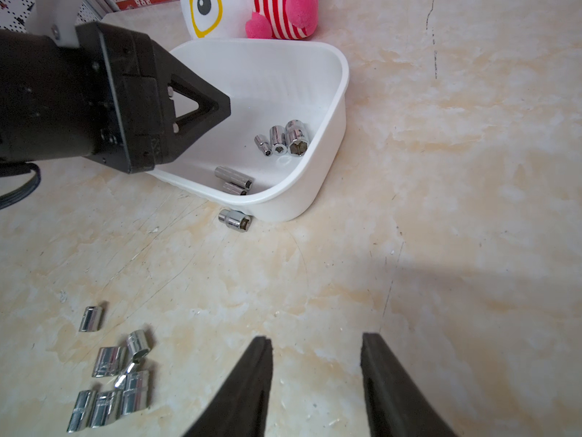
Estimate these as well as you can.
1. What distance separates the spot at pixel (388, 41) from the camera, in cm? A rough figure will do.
I'd estimate 30 cm.
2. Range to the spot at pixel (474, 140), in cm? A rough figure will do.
Around 21 cm.
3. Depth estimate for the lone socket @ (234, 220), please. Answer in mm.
242 mm, roughly.
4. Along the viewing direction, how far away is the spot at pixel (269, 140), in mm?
About 287 mm from the camera.
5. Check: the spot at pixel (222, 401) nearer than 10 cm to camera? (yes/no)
Yes.
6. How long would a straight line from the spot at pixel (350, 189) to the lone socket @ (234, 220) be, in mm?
About 115 mm, straight-line.
